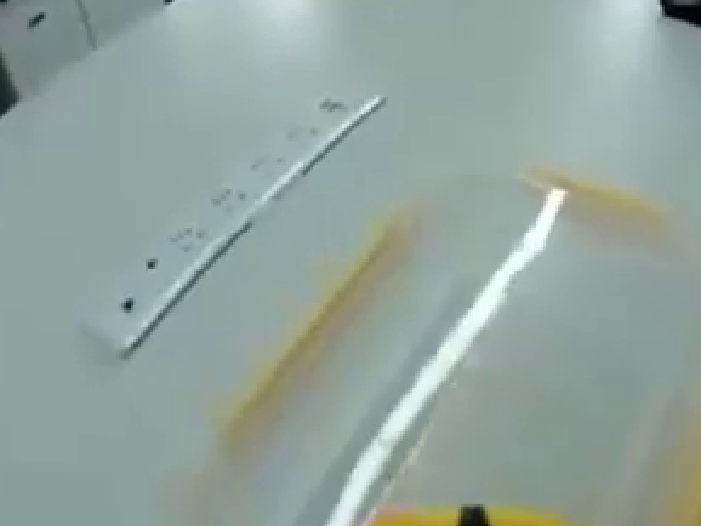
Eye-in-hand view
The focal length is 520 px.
Input: What's the depth of the surface at (x=236, y=260) in this frame?
1: 317 millimetres
2: 683 millimetres
3: 1468 millimetres
4: 3157 millimetres
Output: 1: 317 millimetres
Input: What's the distance to the surface at (x=59, y=481) from the camera position?
1: 107 millimetres
2: 233 millimetres
Output: 2: 233 millimetres
Input: What distance is the surface at (x=365, y=173) from the camera at?
1: 598 millimetres
2: 353 millimetres
Output: 2: 353 millimetres
Input: please estimate depth for the surface at (x=214, y=296)
1: 549 millimetres
2: 300 millimetres
3: 1005 millimetres
Output: 2: 300 millimetres
Input: Tell me how far into the scene the surface at (x=345, y=78) sits, measured from the camera.
1: 663 millimetres
2: 320 millimetres
3: 956 millimetres
4: 460 millimetres
Output: 4: 460 millimetres
Input: The surface at (x=69, y=173) vs the surface at (x=391, y=209), which is nearer the lens?
1: the surface at (x=69, y=173)
2: the surface at (x=391, y=209)
Output: 2: the surface at (x=391, y=209)
